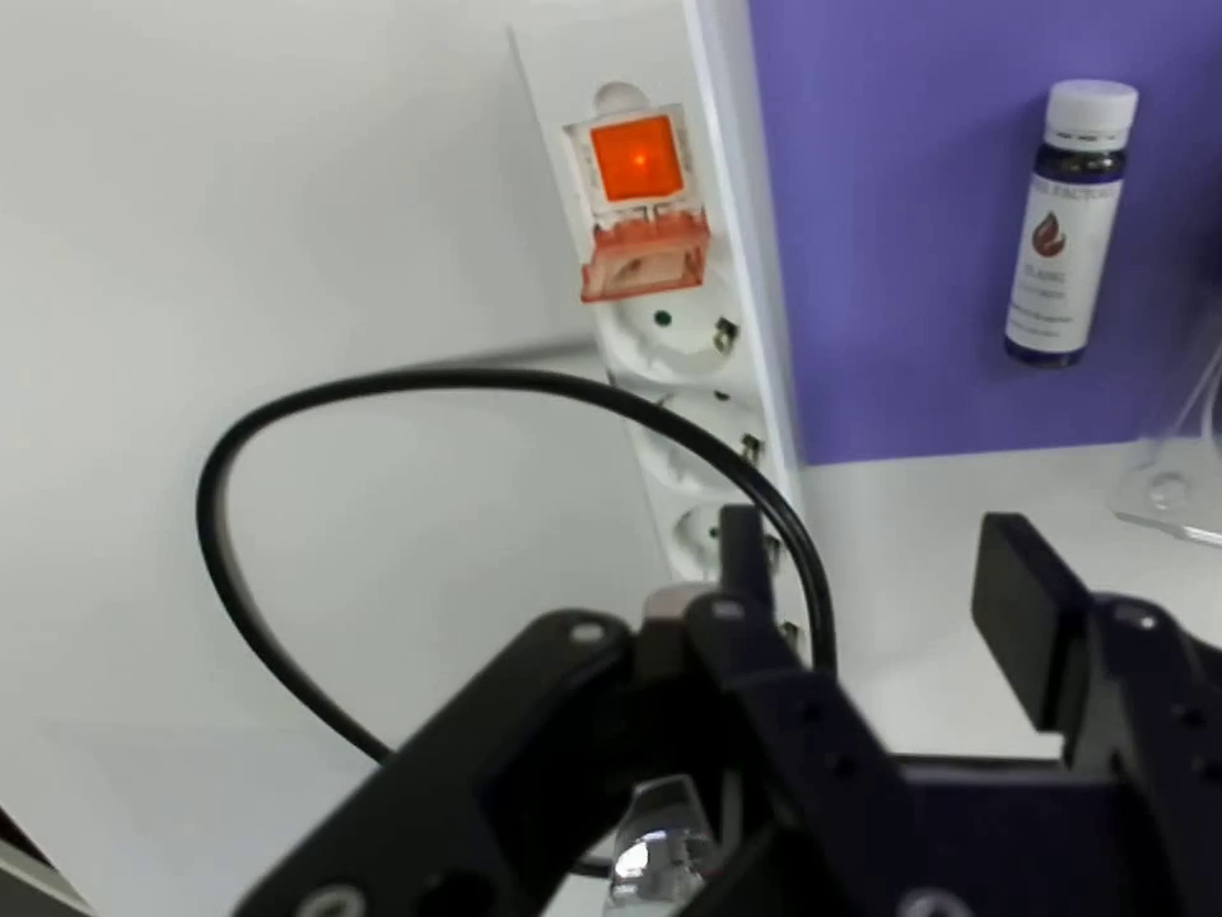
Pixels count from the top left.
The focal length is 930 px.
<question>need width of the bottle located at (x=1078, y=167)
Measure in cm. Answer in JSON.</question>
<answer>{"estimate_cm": 2.4}</answer>
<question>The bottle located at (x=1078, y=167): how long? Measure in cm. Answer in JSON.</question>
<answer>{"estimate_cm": 8.0}</answer>
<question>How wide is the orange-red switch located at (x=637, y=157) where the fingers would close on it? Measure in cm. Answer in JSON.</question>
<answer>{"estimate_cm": 2.2}</answer>
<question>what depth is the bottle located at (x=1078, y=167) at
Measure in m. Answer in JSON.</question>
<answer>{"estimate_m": 0.250}</answer>
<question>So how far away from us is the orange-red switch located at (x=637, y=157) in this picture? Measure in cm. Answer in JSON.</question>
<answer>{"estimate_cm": 24.8}</answer>
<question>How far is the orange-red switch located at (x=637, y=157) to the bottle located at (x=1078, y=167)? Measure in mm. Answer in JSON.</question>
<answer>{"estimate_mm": 118}</answer>
